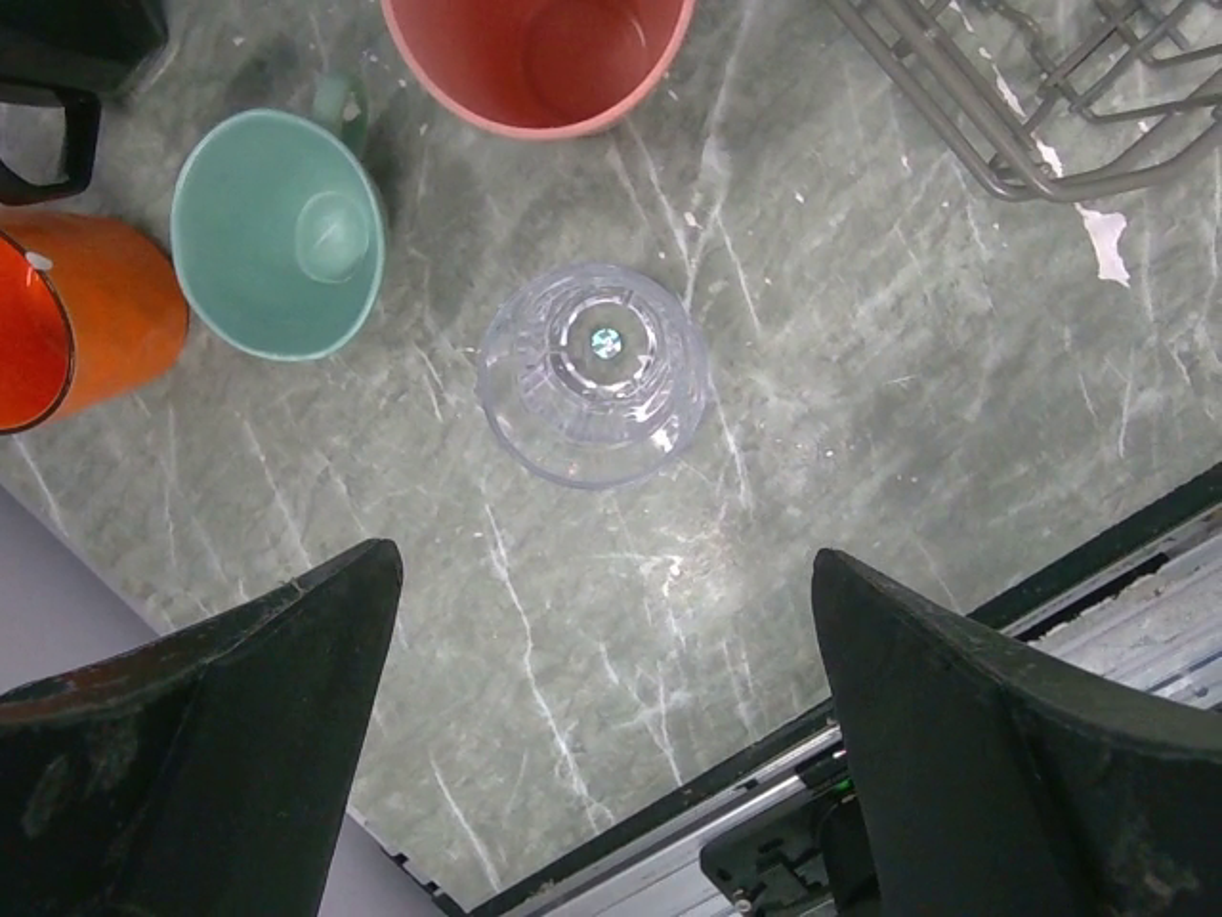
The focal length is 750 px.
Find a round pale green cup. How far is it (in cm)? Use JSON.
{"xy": [285, 234], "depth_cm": 34.3}
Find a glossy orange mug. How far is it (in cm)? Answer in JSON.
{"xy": [77, 316], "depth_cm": 28.6}
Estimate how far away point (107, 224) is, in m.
0.336
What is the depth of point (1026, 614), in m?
0.389
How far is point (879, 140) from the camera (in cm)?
32.3
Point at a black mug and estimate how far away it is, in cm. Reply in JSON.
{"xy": [58, 96], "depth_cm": 28.9}
